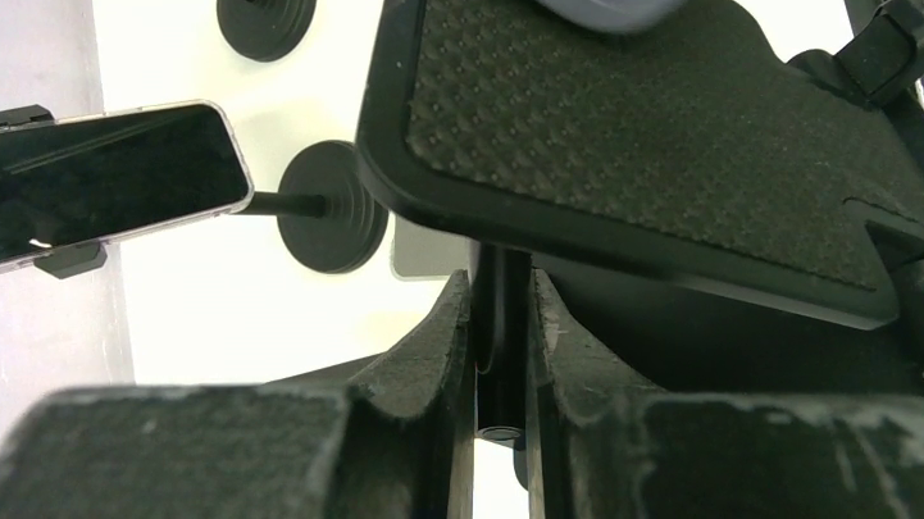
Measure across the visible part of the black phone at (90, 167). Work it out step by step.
Physical span ≈ 7.3 cm
Edge pixels: (80, 117), (107, 241)
Span in pixels = sqrt((107 - 80)^2 + (241 - 117)^2) = 127 px
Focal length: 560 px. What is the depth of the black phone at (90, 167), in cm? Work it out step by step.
Distance from the camera = focal length * physical span / span in pixels = 560 * 7.3 / 127 = 32.2 cm
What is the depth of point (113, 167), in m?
0.308
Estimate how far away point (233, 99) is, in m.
0.527
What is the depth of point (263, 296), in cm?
50.6
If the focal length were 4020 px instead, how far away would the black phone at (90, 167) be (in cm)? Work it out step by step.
Distance from the camera = focal length * physical span / span in pixels = 4020 * 7.3 / 127 = 231.1 cm
